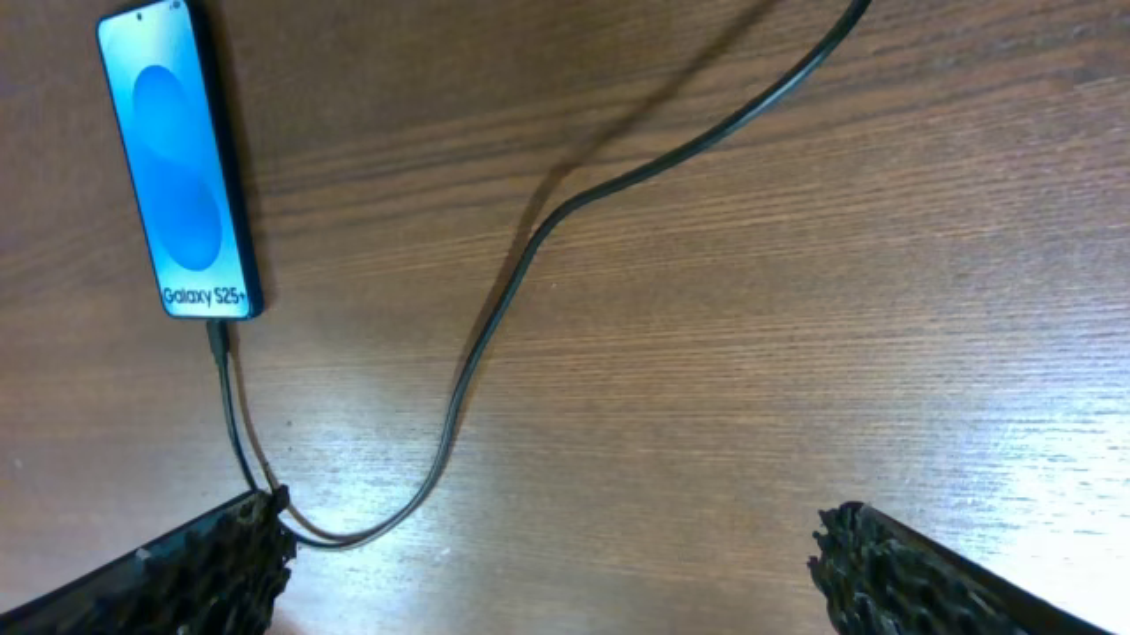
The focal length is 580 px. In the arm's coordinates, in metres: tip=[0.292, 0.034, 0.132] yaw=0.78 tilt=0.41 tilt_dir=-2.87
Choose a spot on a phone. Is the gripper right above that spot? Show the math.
Phone: pixel (159, 62)
Spot straight below the gripper: (692, 327)
Gap right in the picture ≈ -0.268 m
Gap up in the picture ≈ 0.115 m
Picture right, in the arm's axes = (cos(yaw), sin(yaw)) = (cos(0.78), sin(0.78)) = (0.711, 0.703)
Picture up, in the arm's axes = (-sin(yaw), cos(yaw)) = (-0.703, 0.711)
Move = gap right · picture right + gap up · picture up = -0.268 · (0.711, 0.703) + 0.115 · (-0.703, 0.711) = (-0.271, -0.107) m
Target = tip + move = (0.292, 0.034) + (-0.271, -0.107) = (0.021, -0.073) m
Distance to move = √((-0.271)² + (-0.107)²) = 0.291 m
Lined up (within 0.02 m)? 0.291 ≥ 0.02, so no
